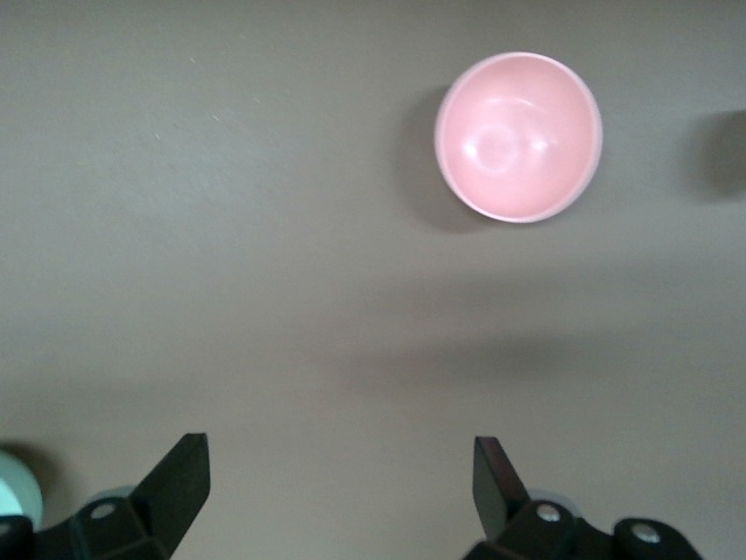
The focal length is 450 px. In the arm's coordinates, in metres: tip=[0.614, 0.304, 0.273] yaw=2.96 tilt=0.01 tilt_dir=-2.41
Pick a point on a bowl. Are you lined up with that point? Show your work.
Bowl: at (519, 131)
Spot straight below the gripper: (360, 312)
Gap right in the picture ~ 0.147 m
Gap up in the picture ~ 0.168 m
Picture right, in the arm's axes = (cos(yaw), sin(yaw)) = (cos(2.96), sin(2.96)) = (-0.984, 0.181)
Picture up, in the arm's axes = (-sin(yaw), cos(yaw)) = (-0.181, -0.984)
Move = gap right * picture right + gap up * picture up = 0.147 * (-0.984, 0.181) + 0.168 * (-0.181, -0.984) = (-0.175, -0.139) m
New position = tip + move = (0.614, 0.304) + (-0.175, -0.139) = (0.439, 0.165) m
Distance to move = sqrt((-0.175)**2 + (-0.139)**2) = 0.223 m
Lined up (within 0.02 m)? 0.223 >= 0.02, so no
